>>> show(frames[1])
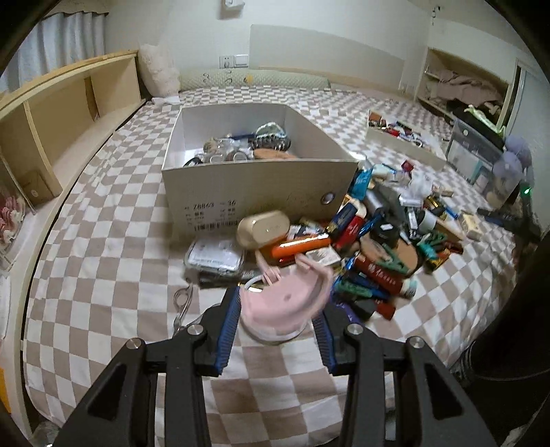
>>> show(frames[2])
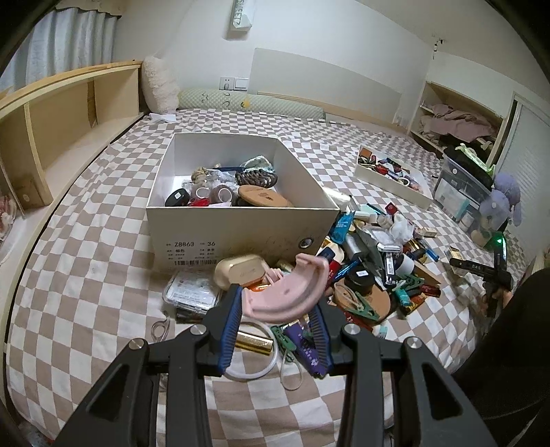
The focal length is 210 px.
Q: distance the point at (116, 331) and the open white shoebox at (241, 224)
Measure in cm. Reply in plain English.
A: The direct distance between the point at (116, 331) and the open white shoebox at (241, 224) works out to 21.9 centimeters.
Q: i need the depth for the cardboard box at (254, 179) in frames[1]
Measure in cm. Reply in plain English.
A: The distance between the lens and the cardboard box at (254, 179) in frames[1] is 24.8 centimeters.
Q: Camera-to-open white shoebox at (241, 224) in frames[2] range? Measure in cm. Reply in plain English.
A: The camera is separated from the open white shoebox at (241, 224) in frames[2] by 26.2 centimeters.
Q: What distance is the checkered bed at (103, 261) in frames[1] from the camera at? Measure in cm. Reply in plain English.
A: The distance between the lens and the checkered bed at (103, 261) in frames[1] is 23.2 centimeters.
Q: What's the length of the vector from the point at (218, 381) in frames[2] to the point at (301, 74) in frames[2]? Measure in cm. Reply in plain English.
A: Measured in 3D, the distance from the point at (218, 381) in frames[2] to the point at (301, 74) in frames[2] is 146.3 centimeters.
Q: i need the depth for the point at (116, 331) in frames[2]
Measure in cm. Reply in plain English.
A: The camera sees the point at (116, 331) in frames[2] at a depth of 19.0 centimeters.
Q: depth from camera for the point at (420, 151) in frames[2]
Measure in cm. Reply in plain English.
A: The z-distance from the camera to the point at (420, 151) in frames[2] is 117.1 centimeters.
